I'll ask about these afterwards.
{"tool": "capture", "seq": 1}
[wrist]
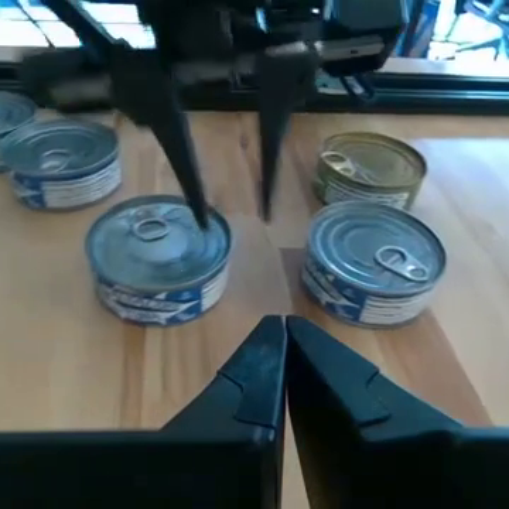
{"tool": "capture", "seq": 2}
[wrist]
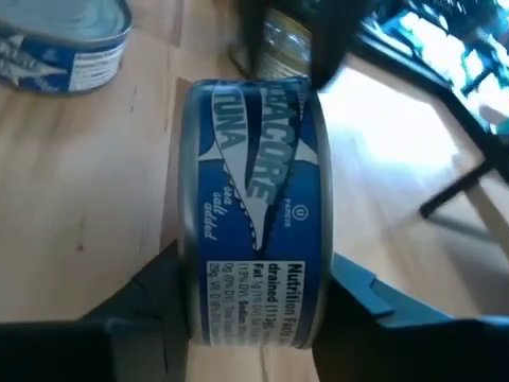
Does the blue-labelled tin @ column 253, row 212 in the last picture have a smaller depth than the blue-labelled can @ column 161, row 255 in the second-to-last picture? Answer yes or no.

yes

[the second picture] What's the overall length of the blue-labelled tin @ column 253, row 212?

6.5 cm

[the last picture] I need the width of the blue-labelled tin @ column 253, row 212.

3.3 cm

